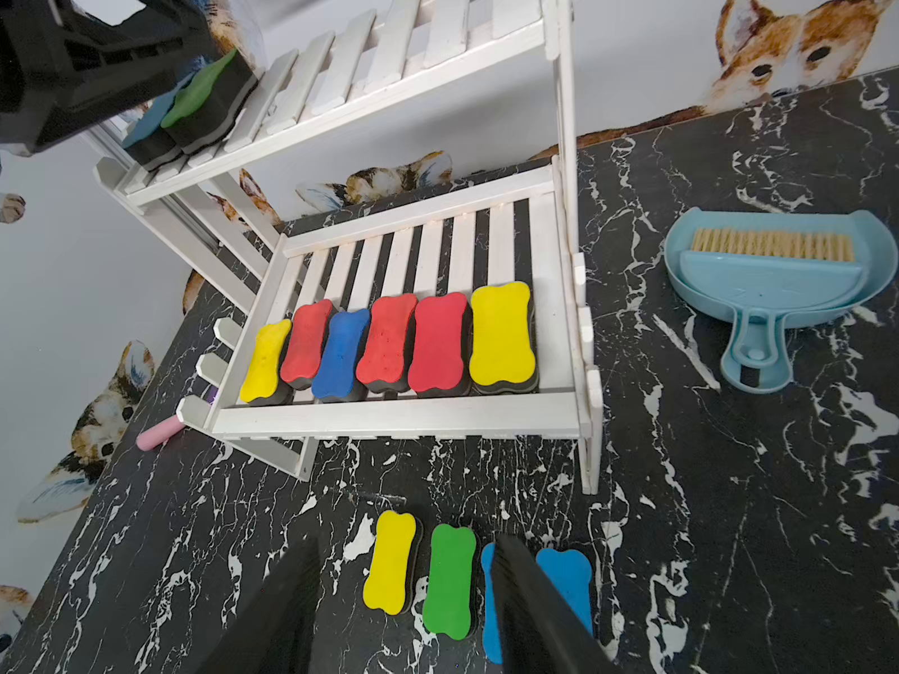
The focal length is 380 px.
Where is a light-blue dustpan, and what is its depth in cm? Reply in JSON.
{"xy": [765, 293], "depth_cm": 30.8}
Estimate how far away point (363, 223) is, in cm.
37.6
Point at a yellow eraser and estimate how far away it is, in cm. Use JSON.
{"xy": [386, 583], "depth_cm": 31.5}
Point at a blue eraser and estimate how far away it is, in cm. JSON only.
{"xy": [334, 387], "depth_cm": 26.7}
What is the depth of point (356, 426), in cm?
25.4
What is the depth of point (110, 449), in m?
0.657
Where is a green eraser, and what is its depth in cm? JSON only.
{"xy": [446, 609], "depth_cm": 28.8}
